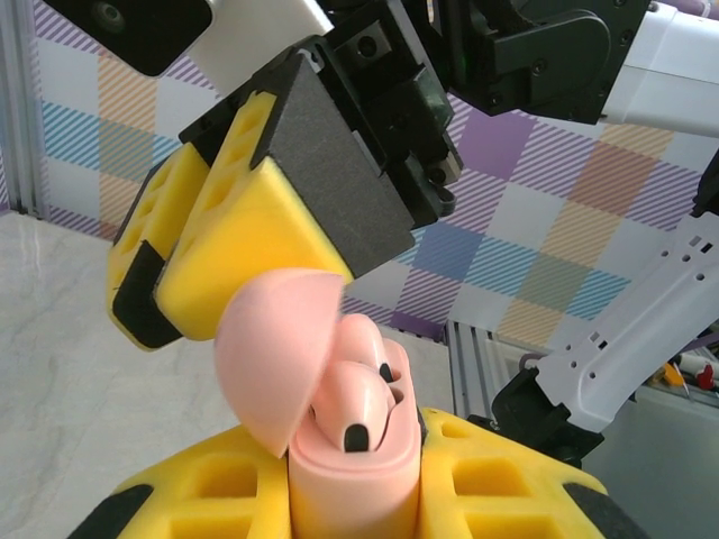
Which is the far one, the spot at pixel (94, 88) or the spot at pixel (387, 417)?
the spot at pixel (94, 88)
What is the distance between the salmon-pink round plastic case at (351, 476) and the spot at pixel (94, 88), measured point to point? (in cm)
76.5 centimeters
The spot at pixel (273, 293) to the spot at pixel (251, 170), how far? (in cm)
3.7 centimeters
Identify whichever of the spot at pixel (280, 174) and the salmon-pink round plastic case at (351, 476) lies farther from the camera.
the spot at pixel (280, 174)
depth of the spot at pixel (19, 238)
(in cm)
62.5 centimeters
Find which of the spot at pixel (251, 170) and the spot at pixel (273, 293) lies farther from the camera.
the spot at pixel (251, 170)
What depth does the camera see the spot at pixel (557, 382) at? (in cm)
38.3 centimeters
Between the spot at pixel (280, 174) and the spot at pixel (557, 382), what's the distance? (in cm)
37.0 centimeters
